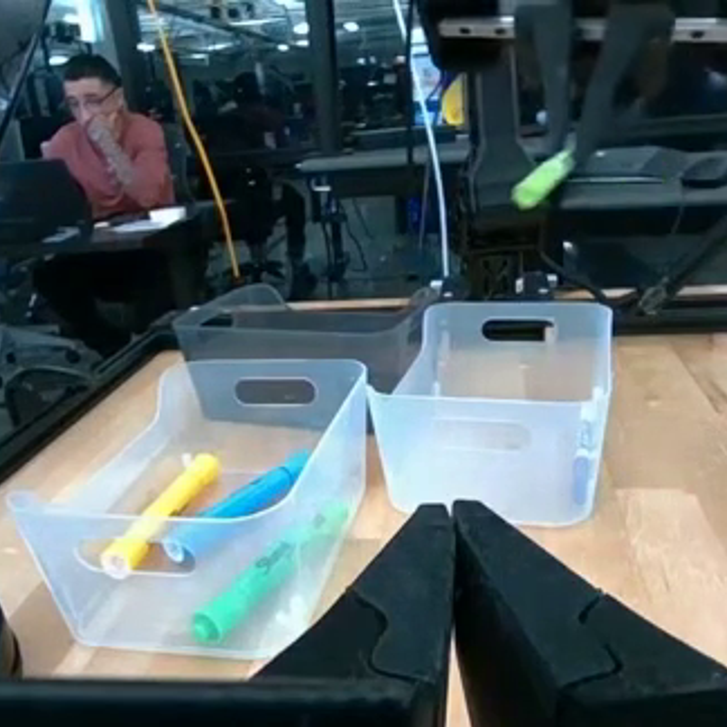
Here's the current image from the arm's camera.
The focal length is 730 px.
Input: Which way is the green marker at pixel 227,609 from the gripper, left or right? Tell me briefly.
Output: Hmm, left.
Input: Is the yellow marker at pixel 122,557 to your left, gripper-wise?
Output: yes
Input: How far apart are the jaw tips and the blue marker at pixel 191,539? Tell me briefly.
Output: Something like 223 millimetres.
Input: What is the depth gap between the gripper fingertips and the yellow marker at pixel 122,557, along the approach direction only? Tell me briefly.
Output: Still 180 millimetres.
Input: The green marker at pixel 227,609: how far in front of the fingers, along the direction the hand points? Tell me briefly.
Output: Something like 178 millimetres.
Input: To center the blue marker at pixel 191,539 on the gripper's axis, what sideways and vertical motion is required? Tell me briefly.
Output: It's 92 millimetres to the left and 101 millimetres down.
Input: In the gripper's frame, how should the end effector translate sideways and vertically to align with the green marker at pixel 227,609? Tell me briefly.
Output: Go 80 millimetres to the left and 138 millimetres down.
